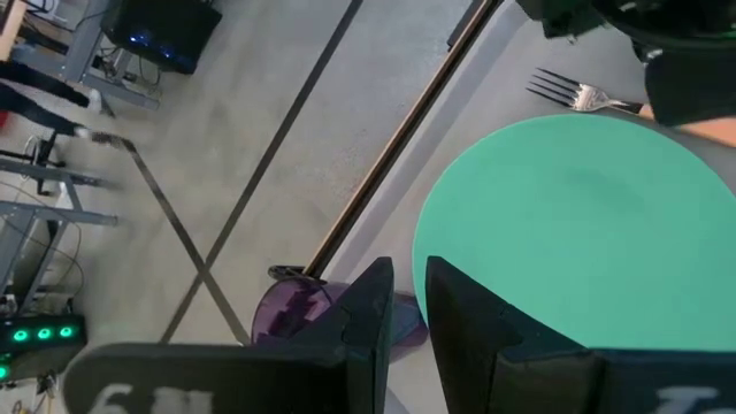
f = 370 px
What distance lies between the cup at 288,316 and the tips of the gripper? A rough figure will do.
21 centimeters
